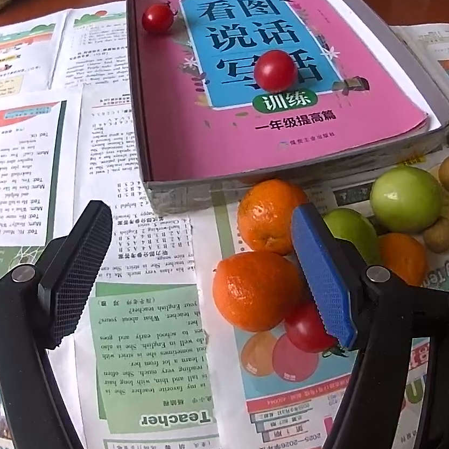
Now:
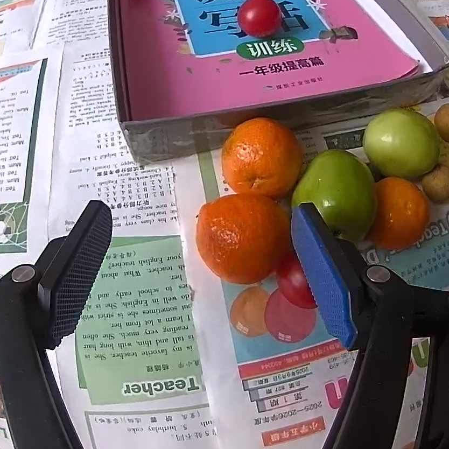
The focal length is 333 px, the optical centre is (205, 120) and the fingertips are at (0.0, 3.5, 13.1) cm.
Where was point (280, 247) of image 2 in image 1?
[289, 299]
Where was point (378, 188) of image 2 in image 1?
[381, 241]
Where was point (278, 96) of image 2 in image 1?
[292, 153]
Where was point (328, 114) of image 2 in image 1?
[338, 170]
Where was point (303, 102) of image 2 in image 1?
[315, 162]
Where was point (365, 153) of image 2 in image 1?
[371, 208]
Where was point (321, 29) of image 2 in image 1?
[334, 80]
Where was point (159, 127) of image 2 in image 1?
[179, 187]
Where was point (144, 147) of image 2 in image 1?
[164, 203]
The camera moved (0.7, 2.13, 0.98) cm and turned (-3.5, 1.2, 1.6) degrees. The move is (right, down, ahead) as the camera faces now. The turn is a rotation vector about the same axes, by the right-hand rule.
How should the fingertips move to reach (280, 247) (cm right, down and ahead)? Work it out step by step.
Same point in image 1: (289, 299)
Lens distortion: too large to triangulate
Estimated depth ≈ 13.2 cm
Right of the camera ≈ 3.2 cm
Down from the camera ≈ 5.4 cm
Offset = (right, down, depth) − fingertips = (3.2, 5.4, 13.2) − (0.0, 3.5, 13.1) = (3.2, 1.9, 0.1) cm
If I closed now, would that point be between the fingertips? no
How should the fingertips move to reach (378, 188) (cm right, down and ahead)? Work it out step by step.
Same point in image 1: (381, 241)
Lens distortion: too large to triangulate
Estimated depth ≈ 15.2 cm
Right of the camera ≈ 8.9 cm
Down from the camera ≈ 3.5 cm
Offset = (right, down, depth) − fingertips = (8.9, 3.5, 15.2) − (0.0, 3.5, 13.1) = (8.9, 0.0, 2.1) cm
If I closed now, would that point be between the fingertips? no
